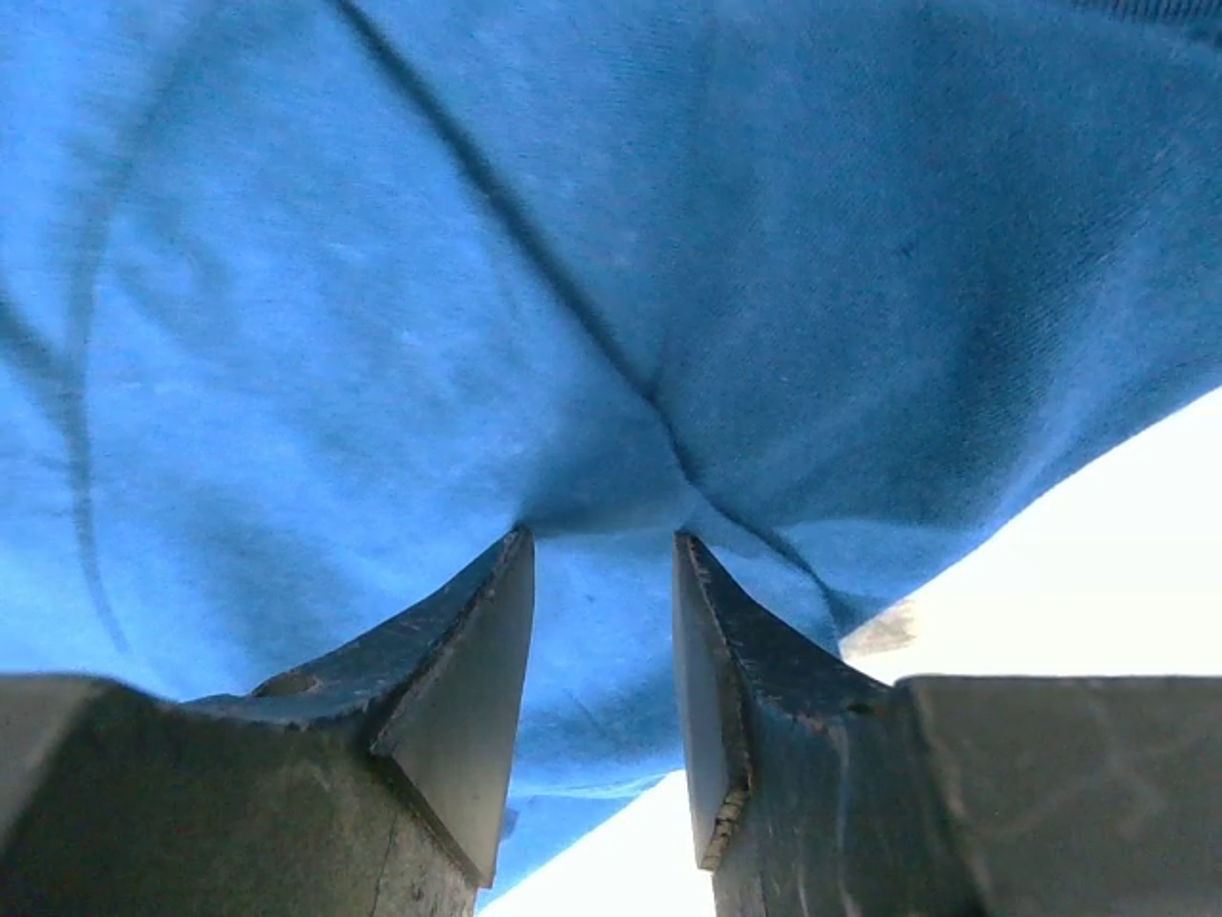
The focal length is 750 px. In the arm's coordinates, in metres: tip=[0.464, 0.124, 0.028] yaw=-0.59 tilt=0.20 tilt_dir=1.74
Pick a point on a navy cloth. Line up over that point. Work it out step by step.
Navy cloth: pixel (379, 281)
Going straight down, the gripper lands at: (600, 544)
Gap right in the image: about -0.032 m
Gap up in the image: about 0.058 m
Image right, in the arm's axes = (cos(yaw), sin(yaw)) = (cos(-0.59), sin(-0.59)) = (0.831, -0.556)
Image up, in the arm's axes = (-sin(yaw), cos(yaw)) = (0.556, 0.831)
Move = gap right * image right + gap up * image up = -0.032 * (0.831, -0.556) + 0.058 * (0.556, 0.831) = (0.006, 0.066) m
Goal = tip + move = (0.464, 0.124) + (0.006, 0.066) = (0.470, 0.190) m
Length of the move = sqrt(0.006^2 + 0.066^2) = 0.066 m
Lined up to begin with (within 0.02 m)? 0.066 >= 0.02, so no
